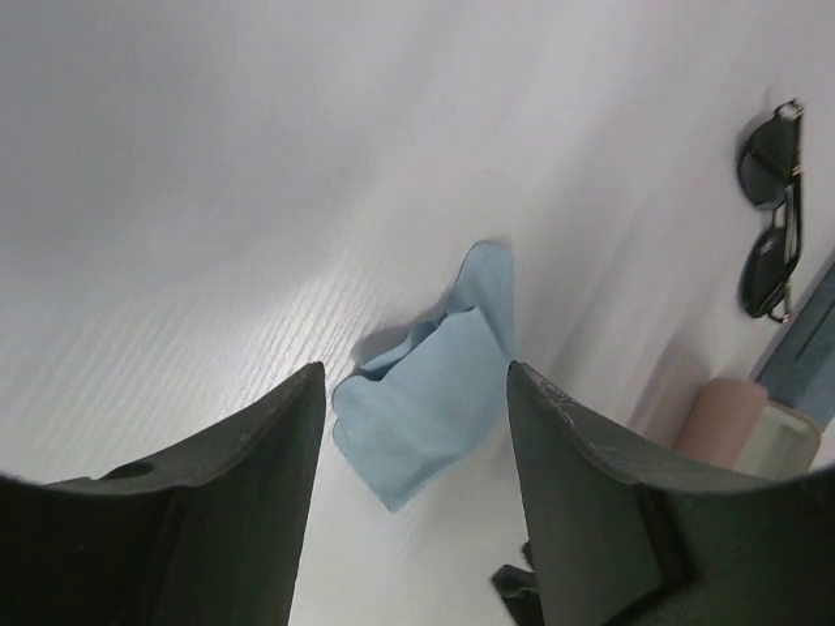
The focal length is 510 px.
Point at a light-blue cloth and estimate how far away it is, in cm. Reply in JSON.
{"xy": [415, 410], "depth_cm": 23.1}
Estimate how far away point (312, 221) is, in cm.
19.4
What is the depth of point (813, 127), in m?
0.347
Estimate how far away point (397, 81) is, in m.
0.198
